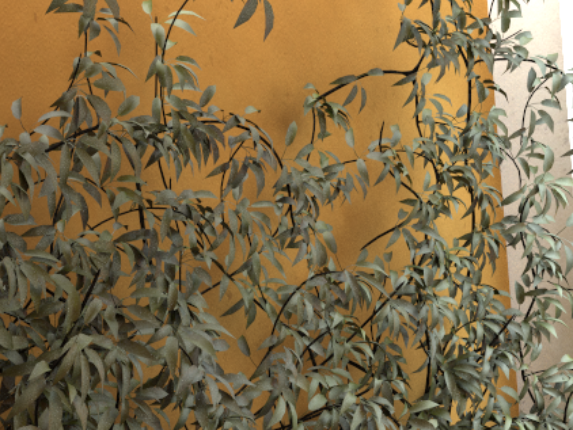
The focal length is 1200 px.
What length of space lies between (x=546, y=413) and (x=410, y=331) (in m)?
0.43

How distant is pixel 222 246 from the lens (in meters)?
2.93

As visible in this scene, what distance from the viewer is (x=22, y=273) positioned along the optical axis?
2.15 m

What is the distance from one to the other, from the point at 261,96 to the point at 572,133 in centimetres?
106

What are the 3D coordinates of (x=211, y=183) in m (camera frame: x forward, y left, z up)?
(2.92, 0.18, 0.07)

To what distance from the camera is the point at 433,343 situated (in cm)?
301

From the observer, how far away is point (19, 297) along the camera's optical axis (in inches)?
90.5

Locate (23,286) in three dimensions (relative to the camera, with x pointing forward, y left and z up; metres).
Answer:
(2.14, 0.47, -0.13)

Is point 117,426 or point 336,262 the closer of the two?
point 117,426

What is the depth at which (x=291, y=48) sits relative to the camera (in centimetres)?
317

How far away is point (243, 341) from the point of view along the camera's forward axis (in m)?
2.75

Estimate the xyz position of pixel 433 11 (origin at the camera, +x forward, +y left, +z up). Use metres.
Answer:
(3.19, -0.38, 0.52)

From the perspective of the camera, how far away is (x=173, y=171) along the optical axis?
2.84 m

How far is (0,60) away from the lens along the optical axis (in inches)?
100.0

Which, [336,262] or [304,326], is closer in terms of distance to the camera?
[304,326]

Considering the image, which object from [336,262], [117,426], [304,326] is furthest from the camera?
[336,262]

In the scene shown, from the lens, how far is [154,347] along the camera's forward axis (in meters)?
2.75

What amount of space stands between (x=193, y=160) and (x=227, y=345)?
18.6 inches

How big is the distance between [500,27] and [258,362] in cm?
143

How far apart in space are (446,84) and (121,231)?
1305 mm

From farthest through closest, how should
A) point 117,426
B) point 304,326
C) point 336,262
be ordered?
point 336,262 → point 304,326 → point 117,426

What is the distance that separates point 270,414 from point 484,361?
835mm
